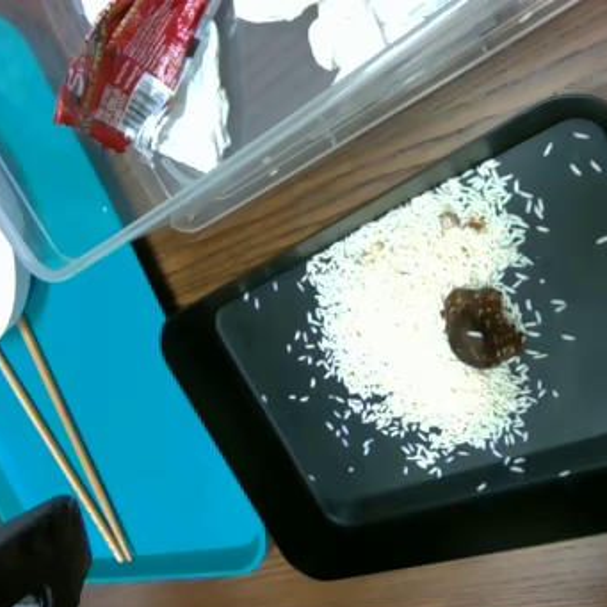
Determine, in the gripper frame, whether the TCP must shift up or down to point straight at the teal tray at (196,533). down
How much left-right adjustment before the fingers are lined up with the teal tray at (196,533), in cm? left: 12.9 cm
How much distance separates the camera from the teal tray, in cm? around 44.8 cm
